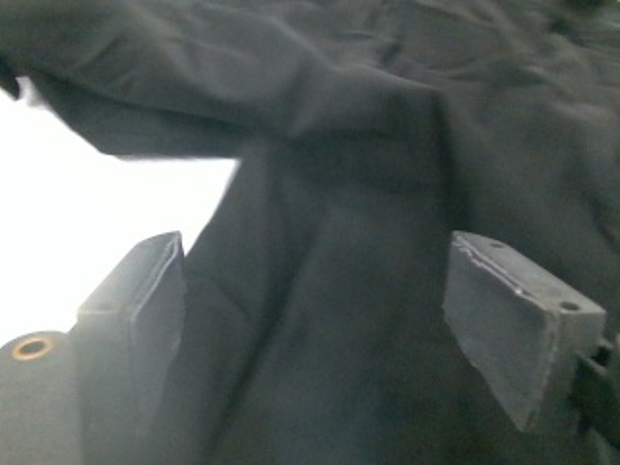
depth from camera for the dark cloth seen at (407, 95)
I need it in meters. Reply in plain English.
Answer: The dark cloth seen at (407, 95) sits about 0.171 m away.
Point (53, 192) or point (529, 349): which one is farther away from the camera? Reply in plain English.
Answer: I think point (53, 192).
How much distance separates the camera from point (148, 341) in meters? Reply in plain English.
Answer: It's about 0.068 m away.
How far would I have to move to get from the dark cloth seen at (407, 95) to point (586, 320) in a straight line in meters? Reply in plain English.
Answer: It comes to 0.125 m.
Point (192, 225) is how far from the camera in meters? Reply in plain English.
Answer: Around 0.158 m.
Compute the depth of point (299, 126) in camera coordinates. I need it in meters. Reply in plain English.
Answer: I'd say 0.166 m.
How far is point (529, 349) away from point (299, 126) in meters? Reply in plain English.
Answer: About 0.120 m.
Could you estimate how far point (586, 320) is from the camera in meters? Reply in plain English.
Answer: Close to 0.066 m.
